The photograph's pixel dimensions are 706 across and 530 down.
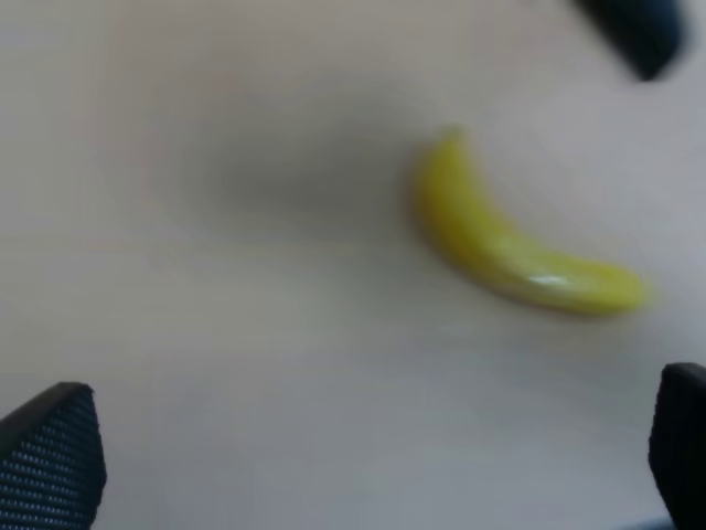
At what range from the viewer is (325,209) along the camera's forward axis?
1.264 feet

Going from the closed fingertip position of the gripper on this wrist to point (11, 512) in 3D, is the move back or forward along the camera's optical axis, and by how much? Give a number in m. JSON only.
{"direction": "back", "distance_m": 0.027}

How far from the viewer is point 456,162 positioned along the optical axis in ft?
1.288

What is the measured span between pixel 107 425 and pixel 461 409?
0.190 m

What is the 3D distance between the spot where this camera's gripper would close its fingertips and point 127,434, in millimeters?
233

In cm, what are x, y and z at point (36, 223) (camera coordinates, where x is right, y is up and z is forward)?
(-15.5, 2.1, 32.9)

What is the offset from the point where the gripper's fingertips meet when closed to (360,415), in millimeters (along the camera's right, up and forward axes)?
(-2, -53, 243)

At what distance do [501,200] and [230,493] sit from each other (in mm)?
241

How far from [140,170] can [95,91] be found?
0.049 meters

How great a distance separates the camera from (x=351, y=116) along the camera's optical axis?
0.408 metres

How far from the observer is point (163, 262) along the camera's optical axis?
13.60 inches

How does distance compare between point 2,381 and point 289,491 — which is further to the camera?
point 289,491

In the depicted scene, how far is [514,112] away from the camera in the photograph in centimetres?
45.3

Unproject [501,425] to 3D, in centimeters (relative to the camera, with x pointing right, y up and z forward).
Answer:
(8.5, -9.3, 39.5)

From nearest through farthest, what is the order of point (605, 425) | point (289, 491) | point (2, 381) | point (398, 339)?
point (2, 381) → point (289, 491) → point (398, 339) → point (605, 425)

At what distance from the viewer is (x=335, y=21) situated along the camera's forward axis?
1.383 feet

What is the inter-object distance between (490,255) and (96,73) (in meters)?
0.239

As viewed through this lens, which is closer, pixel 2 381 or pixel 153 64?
pixel 2 381

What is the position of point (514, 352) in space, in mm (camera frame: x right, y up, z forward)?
(96, -53, 410)

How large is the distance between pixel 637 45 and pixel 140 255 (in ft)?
1.233

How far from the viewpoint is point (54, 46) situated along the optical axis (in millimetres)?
357

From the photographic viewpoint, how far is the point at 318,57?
0.410 m

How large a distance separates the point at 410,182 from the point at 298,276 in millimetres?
95

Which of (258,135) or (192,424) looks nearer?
(192,424)

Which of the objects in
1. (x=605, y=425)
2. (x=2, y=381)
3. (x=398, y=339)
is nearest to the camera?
(x=2, y=381)

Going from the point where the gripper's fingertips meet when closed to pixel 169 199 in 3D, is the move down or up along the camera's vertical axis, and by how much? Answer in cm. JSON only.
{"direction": "up", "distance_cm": 6.3}

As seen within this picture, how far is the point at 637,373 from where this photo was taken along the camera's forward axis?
43.8 cm
